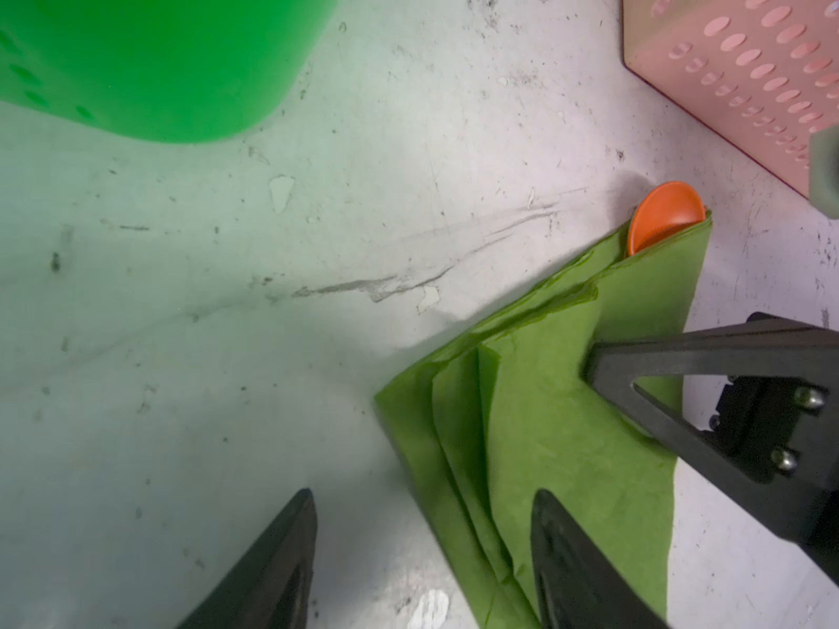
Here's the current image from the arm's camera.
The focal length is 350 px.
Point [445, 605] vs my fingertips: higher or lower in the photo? lower
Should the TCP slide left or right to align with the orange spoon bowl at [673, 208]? right
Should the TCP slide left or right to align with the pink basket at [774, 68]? right
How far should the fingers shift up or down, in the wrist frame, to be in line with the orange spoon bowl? up: 5.3 cm
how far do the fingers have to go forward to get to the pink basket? 14.9 cm
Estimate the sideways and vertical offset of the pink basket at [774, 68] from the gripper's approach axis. right: 18.0 cm, then up: 11.0 cm
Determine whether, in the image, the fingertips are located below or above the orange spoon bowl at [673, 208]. below
